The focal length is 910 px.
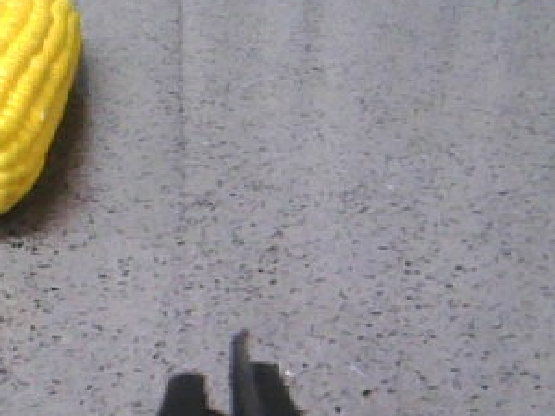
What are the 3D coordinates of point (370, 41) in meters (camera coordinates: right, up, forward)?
(0.046, 0.082, 0.451)

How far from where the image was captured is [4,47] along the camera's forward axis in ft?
0.99

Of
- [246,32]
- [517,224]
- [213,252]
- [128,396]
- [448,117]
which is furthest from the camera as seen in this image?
[246,32]

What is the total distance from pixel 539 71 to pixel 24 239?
255 millimetres

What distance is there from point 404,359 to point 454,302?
0.03 meters

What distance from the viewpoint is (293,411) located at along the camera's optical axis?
0.331 feet

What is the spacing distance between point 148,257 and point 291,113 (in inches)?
4.67

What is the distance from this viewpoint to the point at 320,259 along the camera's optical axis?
11.10 inches

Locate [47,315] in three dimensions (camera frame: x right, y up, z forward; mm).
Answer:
(-64, -30, 251)

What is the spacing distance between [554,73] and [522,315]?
193mm

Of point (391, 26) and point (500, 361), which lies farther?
point (391, 26)

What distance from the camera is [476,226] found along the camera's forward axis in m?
0.30

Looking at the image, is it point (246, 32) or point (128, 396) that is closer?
point (128, 396)

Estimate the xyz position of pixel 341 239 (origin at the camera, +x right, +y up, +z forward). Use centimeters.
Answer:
(2.0, -1.0, 29.3)

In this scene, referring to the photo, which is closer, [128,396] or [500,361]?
[128,396]

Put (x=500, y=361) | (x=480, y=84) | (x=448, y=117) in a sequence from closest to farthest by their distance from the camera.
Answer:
1. (x=500, y=361)
2. (x=448, y=117)
3. (x=480, y=84)

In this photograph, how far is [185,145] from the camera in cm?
34.4

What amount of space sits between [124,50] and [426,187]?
0.576ft

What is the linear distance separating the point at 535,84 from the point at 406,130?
0.08 meters

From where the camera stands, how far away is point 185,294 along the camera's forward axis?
262 mm

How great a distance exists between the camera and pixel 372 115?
375 millimetres

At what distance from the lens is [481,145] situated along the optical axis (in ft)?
1.17

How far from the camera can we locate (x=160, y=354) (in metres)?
0.24
